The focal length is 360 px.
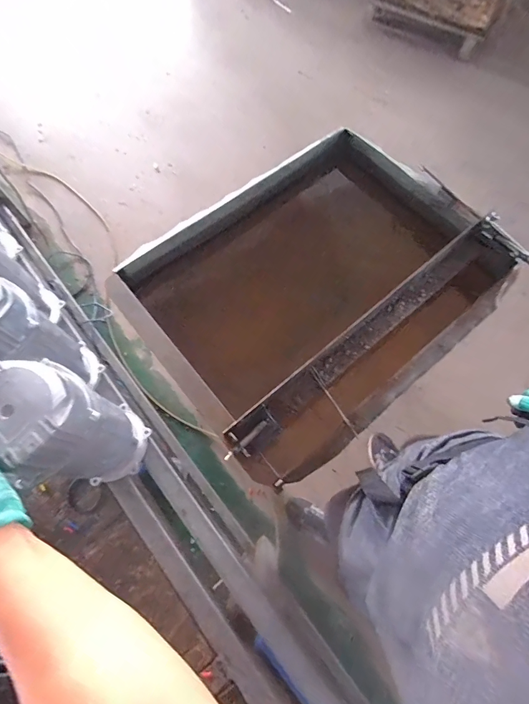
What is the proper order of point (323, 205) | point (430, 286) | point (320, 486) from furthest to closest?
point (320, 486)
point (323, 205)
point (430, 286)

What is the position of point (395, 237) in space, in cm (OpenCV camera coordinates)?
(36.4, -32.0, 99.8)

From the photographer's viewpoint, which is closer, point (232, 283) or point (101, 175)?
point (232, 283)

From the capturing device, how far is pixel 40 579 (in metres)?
0.309

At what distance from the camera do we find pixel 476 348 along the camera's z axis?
1.888m

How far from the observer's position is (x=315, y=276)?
3.472 feet

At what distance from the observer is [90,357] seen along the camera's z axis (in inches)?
27.79

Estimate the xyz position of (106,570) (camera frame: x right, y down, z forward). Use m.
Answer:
(-0.255, 0.353, 0.597)

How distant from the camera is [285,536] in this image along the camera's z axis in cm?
129.1

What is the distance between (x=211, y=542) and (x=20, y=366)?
407 millimetres

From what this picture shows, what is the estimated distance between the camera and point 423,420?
1501mm

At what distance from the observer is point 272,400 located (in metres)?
0.713

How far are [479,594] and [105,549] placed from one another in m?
0.579

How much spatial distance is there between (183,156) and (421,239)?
165.2cm

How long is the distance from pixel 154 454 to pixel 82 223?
5.442 feet

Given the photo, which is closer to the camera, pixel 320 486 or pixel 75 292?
pixel 320 486

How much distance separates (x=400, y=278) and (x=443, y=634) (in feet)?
2.977

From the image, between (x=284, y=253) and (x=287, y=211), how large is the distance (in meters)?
0.114

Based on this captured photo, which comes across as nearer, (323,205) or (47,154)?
(323,205)

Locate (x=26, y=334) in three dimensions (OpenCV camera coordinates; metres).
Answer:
(-0.312, -0.025, 0.486)

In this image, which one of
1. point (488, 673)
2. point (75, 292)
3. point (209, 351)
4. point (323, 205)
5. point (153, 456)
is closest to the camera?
point (488, 673)

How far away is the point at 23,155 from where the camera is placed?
2.040 m

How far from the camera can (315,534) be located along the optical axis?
1.297 metres
